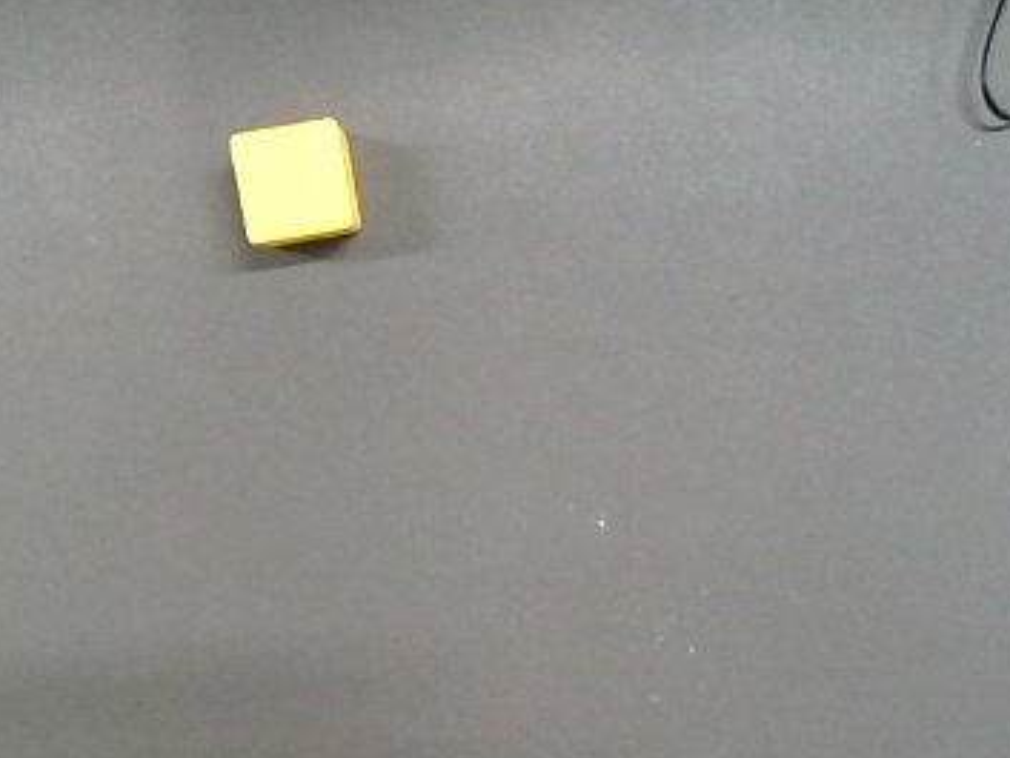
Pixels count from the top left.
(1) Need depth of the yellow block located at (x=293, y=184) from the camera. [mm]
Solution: 506 mm.
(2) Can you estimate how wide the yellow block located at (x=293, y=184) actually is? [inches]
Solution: 2.1 in.
